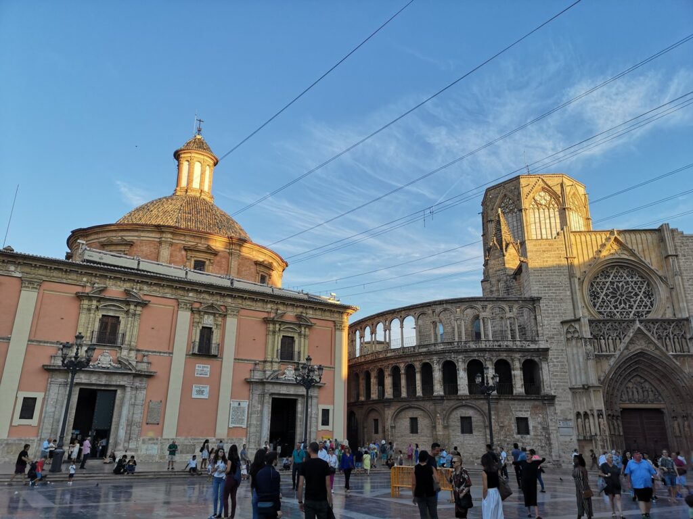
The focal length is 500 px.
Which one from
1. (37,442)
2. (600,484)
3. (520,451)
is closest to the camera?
(600,484)

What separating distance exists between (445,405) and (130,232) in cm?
2251

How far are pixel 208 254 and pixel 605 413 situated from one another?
86.2 ft

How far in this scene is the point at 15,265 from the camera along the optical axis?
2156cm

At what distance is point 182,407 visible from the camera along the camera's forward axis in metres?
23.7

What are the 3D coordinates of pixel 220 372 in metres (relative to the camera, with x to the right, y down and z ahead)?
(-6.28, 5.64, 25.08)

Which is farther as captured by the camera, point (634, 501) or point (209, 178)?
point (209, 178)

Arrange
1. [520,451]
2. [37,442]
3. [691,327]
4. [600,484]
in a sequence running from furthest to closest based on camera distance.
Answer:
[691,327]
[37,442]
[520,451]
[600,484]

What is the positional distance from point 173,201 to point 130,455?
18108 mm

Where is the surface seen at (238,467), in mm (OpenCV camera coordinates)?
(-2035, 3937, 9453)

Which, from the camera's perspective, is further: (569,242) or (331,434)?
(569,242)

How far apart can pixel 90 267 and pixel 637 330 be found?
106ft

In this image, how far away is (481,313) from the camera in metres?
34.3

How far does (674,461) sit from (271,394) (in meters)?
17.5

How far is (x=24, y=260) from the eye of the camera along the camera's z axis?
70.9 feet

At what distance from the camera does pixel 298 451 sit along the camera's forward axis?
546 inches

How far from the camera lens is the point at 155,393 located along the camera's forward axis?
23266mm

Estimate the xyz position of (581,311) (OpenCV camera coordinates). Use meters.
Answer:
(15.70, 3.50, 33.47)

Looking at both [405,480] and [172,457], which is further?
[172,457]

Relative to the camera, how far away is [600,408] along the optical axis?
30562 mm

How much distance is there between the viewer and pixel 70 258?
98.6 feet

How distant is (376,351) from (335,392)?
36.4 ft

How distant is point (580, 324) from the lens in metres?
32.8
